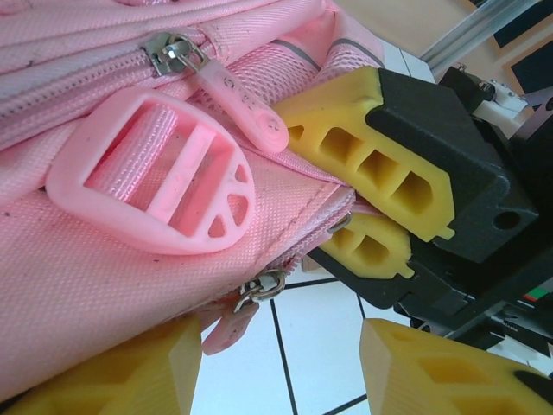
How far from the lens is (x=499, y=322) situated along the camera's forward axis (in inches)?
4.37

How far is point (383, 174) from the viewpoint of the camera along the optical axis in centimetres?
9.5

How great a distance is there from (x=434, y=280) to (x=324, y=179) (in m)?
0.044

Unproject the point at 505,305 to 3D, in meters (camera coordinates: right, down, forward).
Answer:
(0.071, 0.030, 0.104)

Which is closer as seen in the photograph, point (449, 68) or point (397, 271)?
point (397, 271)

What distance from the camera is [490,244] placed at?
0.299ft

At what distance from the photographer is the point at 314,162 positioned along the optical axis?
10.1 cm

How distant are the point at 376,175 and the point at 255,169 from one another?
0.113ft

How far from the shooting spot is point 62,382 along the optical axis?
0.061m

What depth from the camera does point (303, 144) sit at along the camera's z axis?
10.0 cm

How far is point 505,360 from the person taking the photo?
6.8cm

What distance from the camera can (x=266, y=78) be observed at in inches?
4.27

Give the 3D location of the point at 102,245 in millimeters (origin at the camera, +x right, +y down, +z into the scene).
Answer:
(-34, 7, 67)

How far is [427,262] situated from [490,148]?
0.036 metres

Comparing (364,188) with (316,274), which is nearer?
(364,188)

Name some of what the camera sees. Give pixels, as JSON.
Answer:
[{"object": "pink buckle", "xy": [160, 177]}]

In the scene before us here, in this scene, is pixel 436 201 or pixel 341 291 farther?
pixel 341 291

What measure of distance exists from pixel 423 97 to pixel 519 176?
3.6 cm
